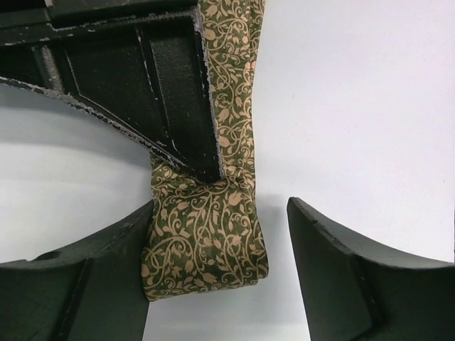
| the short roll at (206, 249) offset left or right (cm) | left 0.8 |
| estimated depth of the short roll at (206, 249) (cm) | 12.0 |
